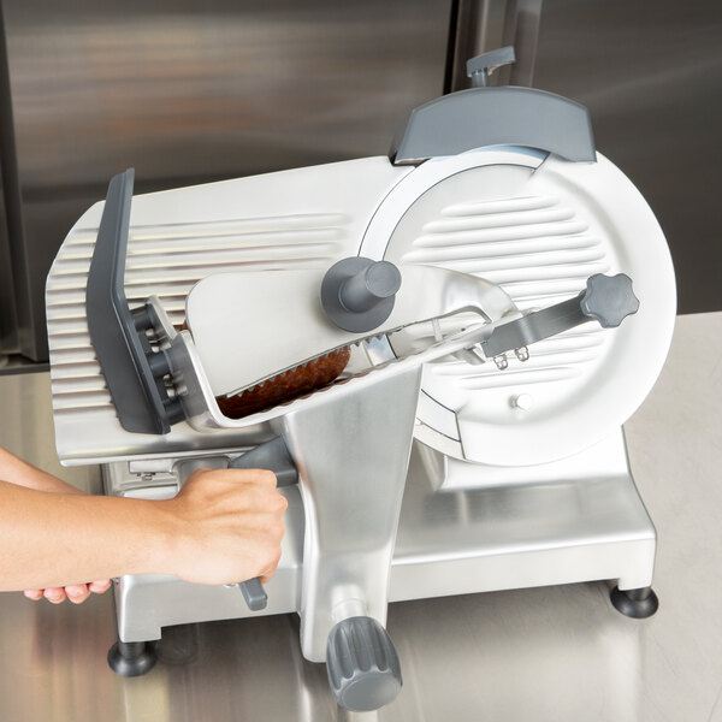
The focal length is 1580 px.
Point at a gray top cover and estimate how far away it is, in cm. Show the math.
Pixel: (496, 125)
Edges: (397, 137), (590, 120)
Size in pixels = √((590 − 397)² + (137 − 120)²) = 194 px
Actual size ≈ 15.2 cm
Distance = focal length × actual size ÷ size in pixels = 1580 × 15.2 ÷ 194 = 123.8 cm
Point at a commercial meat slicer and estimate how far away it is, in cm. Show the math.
Pixel: (426, 382)
Edges: (55, 435), (672, 309)
Size in pixels = √((672 − 55)² + (435 − 309)²) = 630 px
Actual size ≈ 48.9 cm
Distance = focal length × actual size ÷ size in pixels = 1580 × 48.9 ÷ 630 = 122.6 cm
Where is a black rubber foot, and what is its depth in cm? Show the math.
Pixel: (635, 602)
Edges: (609, 597), (658, 605)
Size in pixels = √((658 − 609)² + (605 − 597)²) = 50 px
Actual size ≈ 4.2 cm
Distance = focal length × actual size ÷ size in pixels = 1580 × 4.2 ÷ 50 = 132.7 cm
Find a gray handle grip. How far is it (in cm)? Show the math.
Pixel: (284, 478)
Edges: (253, 610), (272, 439)
Size in pixels = √((272 − 253)² + (610 − 439)²) = 172 px
Actual size ≈ 12.4 cm
Distance = focal length × actual size ÷ size in pixels = 1580 × 12.4 ÷ 172 = 113.9 cm
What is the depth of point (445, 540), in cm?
125.7
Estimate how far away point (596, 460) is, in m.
1.321
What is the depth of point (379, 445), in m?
1.137
